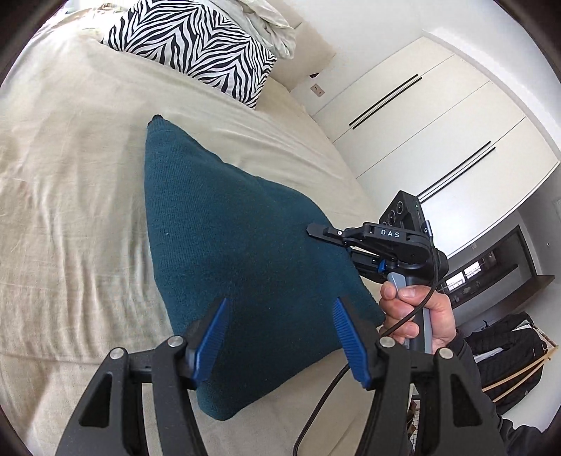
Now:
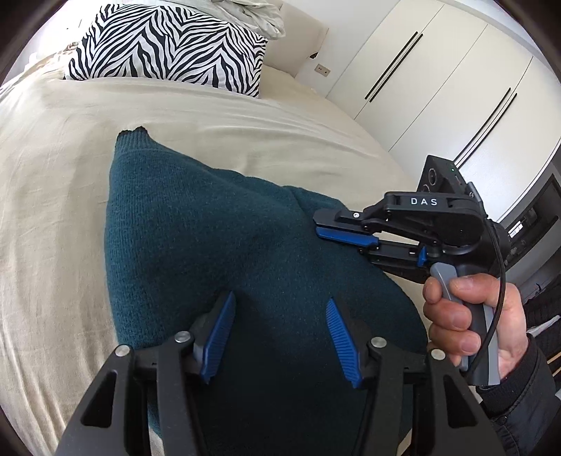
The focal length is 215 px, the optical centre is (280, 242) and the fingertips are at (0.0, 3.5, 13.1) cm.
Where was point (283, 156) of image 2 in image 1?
[265, 163]
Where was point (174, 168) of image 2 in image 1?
[196, 158]
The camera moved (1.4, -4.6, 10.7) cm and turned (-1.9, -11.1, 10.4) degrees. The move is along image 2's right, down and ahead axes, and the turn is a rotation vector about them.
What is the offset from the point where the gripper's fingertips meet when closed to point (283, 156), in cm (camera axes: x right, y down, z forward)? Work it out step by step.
Match in image 1: (265, 163)
Lens distortion: small
Corrected for the turn = (265, 163) rotated by (1.9, 11.1, -10.4) degrees = (292, 155)
Parallax in x = 292 − 283 = 9 px, too small to triangulate
Depth ≈ 29.4 cm
Right of the camera ≈ 0.4 cm
Down from the camera ≈ -12.3 cm
Offset = (right, down, depth) − fingertips = (0.4, -12.3, 29.4) − (0.0, 3.5, 13.1) = (0.4, -15.8, 16.3) cm
Between the fingers? no
